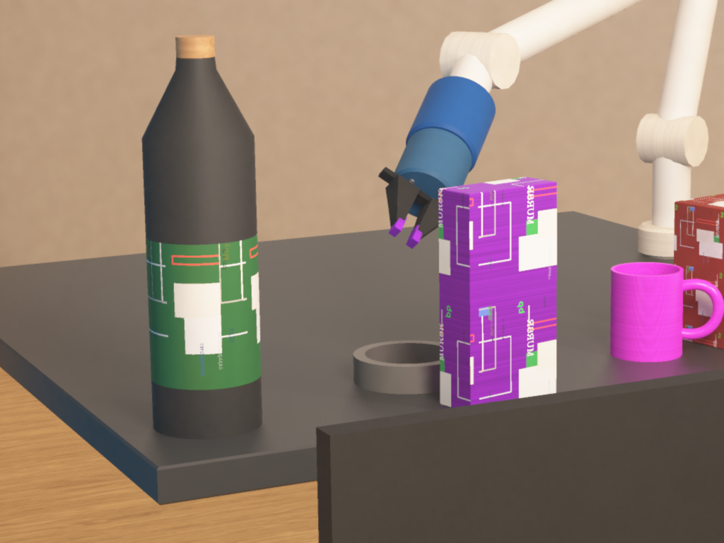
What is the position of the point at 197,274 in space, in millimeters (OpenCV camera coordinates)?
(-126, 2, 1469)

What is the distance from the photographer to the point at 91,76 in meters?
5.703

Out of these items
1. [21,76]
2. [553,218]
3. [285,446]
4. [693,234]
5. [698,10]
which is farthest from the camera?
[21,76]

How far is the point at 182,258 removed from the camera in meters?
1.468

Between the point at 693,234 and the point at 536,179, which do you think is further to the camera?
the point at 693,234

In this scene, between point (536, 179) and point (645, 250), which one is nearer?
point (536, 179)

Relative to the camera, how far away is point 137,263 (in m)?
2.207

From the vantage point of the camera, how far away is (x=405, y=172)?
181.5 cm

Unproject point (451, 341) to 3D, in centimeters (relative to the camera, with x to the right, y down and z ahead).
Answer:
(7.3, 5.8, 156.1)

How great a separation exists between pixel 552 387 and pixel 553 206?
0.155 metres

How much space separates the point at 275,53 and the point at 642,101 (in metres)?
1.073

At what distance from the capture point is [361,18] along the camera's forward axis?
212.16 inches

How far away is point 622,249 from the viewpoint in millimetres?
2238

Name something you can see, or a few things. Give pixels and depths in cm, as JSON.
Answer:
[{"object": "box", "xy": [497, 290], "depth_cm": 155.1}, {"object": "mug", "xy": [654, 311], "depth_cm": 170.3}]

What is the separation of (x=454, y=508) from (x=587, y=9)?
1021 mm

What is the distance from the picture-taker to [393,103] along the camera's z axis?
5406 mm

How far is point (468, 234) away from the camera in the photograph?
60.04 inches

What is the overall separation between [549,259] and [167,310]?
32.4cm
